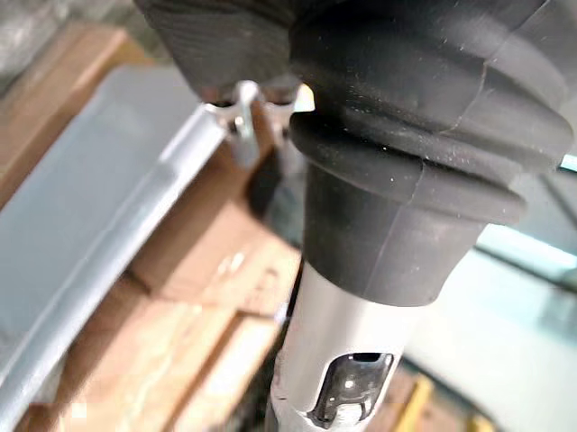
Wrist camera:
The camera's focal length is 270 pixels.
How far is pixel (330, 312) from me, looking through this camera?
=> Approx. 9.2 cm.
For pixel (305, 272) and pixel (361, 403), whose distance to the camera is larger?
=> Pixel (361, 403).
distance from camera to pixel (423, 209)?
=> Approx. 6.2 cm.
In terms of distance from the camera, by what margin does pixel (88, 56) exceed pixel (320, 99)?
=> Approx. 34.8 cm.
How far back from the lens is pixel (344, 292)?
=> Approx. 8.2 cm.
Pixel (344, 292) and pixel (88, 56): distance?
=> Approx. 53.9 cm.
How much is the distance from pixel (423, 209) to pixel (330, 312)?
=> Approx. 4.8 cm.
